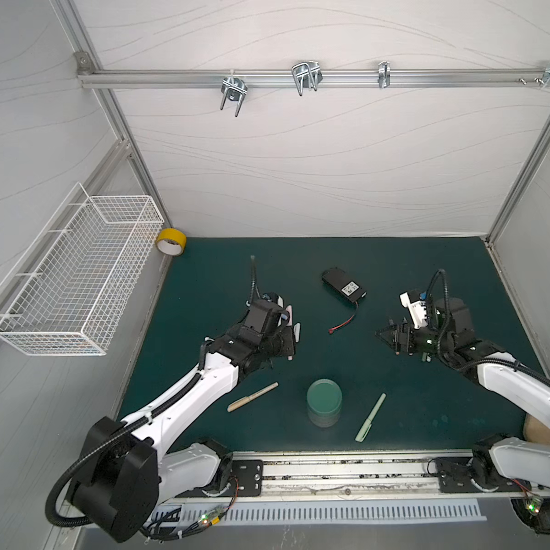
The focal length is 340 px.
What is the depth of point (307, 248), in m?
1.191
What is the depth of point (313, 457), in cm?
78.8
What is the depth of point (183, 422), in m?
0.478
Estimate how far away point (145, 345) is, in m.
0.971
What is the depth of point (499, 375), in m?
0.575
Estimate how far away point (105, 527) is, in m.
0.400
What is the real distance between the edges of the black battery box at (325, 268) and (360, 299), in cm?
15.9
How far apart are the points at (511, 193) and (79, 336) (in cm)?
123.3
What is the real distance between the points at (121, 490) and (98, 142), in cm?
82.0
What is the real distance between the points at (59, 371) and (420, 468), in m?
0.839
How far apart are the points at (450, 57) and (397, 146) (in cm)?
24.8
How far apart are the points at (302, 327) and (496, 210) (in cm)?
80.7
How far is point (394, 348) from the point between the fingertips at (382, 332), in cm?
8.8
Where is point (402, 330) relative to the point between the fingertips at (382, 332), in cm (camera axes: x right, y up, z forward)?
3.1, 2.0, -8.2
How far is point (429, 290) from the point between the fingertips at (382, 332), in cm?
17.3
